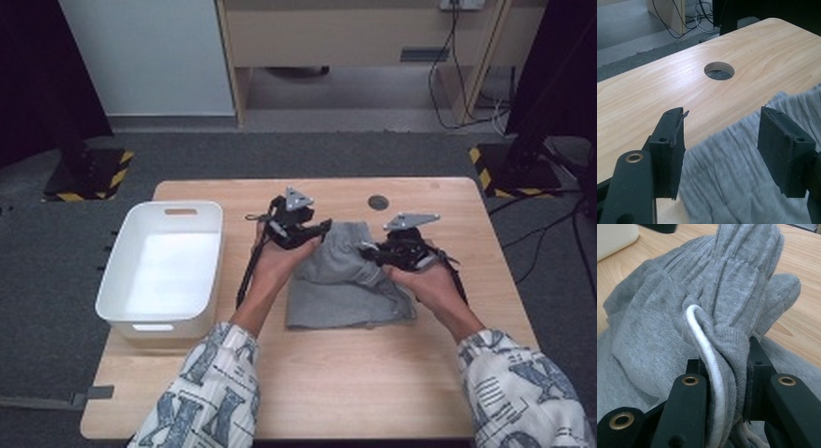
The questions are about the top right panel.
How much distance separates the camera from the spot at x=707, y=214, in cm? 17.0 centimetres.
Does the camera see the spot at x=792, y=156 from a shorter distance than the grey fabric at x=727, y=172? Yes.
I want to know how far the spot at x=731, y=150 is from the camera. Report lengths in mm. 184 millimetres.
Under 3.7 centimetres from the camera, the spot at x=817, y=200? No.
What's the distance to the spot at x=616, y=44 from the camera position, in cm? 144.7 centimetres.
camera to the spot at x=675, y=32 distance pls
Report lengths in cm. 160.9 centimetres.
